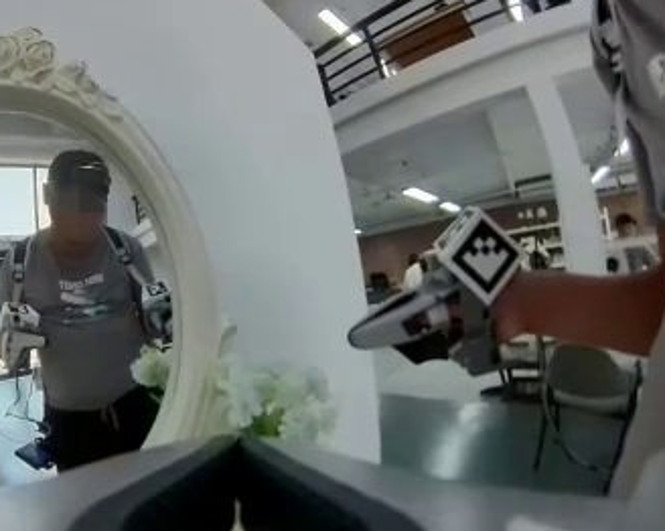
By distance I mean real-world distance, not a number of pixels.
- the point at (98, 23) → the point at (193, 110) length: 22 centimeters
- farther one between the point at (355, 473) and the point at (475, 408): the point at (475, 408)
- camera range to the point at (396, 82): 281 centimeters
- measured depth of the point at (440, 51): 276 centimeters
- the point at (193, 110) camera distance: 48 centimeters
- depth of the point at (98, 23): 33 centimeters
